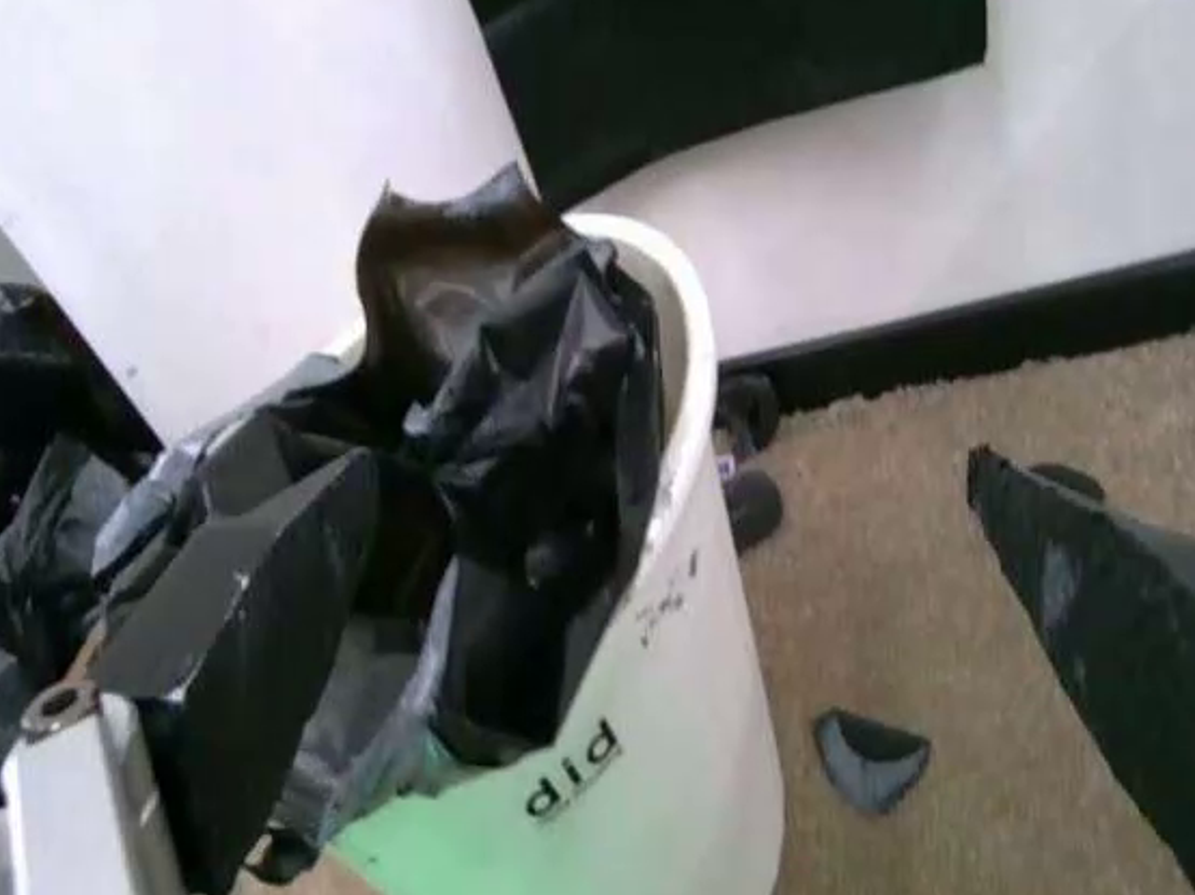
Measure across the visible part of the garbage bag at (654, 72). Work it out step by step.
Physical size ≈ 28.8 cm
Endpoints: (497, 72), (945, 72)
Apparent size = 945 − 497 = 448 px
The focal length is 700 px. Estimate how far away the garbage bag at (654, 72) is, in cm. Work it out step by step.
Depth = focal length × physical size ÷ apparent size = 700 × 28.8 ÷ 448 = 45.0 cm
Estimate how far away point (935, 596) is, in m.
0.477
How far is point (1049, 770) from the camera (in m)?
0.390
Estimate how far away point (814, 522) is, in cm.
55.2
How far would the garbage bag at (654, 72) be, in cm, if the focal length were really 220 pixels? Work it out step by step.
Depth = focal length × physical size ÷ apparent size = 220 × 28.8 ÷ 448 = 14.1 cm
